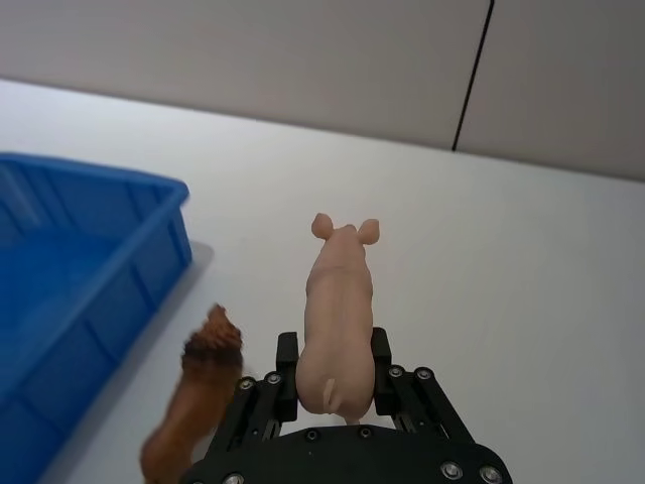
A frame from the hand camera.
Now determine: the pig at (x=339, y=304) or the point at (x=162, y=167), which is farther from the camera?
the point at (x=162, y=167)
What's the depth to the point at (x=418, y=447)? Round it.
11 cm
Depth of the point at (x=342, y=175) from the viewer? Round it.
43 cm
Checking: how far is the point at (x=419, y=51) from my camera right now? Round it.
42 cm
